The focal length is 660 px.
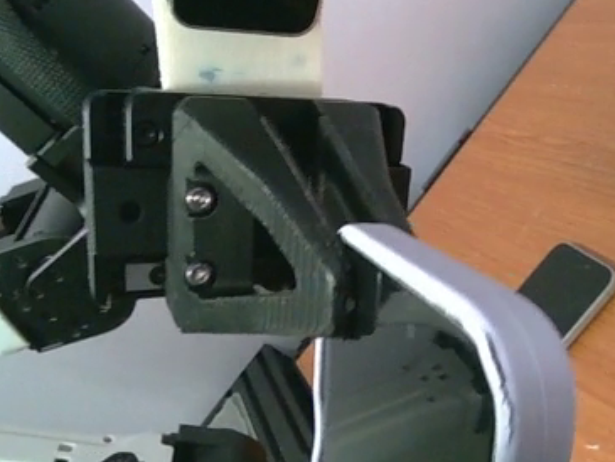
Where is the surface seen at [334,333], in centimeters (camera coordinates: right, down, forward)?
(0.6, 2.0, 13.2)

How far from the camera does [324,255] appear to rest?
5.19 inches

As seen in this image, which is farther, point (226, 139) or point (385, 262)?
point (226, 139)

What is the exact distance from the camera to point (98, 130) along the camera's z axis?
18.8 cm

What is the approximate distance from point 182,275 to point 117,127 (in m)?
0.046

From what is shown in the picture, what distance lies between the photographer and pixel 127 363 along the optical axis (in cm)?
73.5

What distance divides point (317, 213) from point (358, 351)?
0.030 meters

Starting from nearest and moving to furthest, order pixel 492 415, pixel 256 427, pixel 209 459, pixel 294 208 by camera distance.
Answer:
pixel 492 415 → pixel 294 208 → pixel 209 459 → pixel 256 427

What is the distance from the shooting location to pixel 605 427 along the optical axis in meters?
0.375

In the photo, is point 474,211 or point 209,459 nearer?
point 209,459

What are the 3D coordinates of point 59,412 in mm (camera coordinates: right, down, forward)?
(-271, 199, 730)

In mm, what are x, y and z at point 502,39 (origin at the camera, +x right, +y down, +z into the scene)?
(222, -217, 745)

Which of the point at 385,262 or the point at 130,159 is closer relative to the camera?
the point at 385,262

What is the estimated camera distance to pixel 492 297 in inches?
3.53

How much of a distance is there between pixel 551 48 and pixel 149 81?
0.519m

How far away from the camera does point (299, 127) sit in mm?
192

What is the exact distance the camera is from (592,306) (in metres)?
0.422

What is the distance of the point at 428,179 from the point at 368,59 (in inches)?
5.68

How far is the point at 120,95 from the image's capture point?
0.615 feet

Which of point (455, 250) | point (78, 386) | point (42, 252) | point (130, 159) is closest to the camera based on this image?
point (130, 159)

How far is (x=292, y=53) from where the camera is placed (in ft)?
0.641

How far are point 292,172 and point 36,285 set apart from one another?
184mm

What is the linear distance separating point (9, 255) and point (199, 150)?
158 millimetres
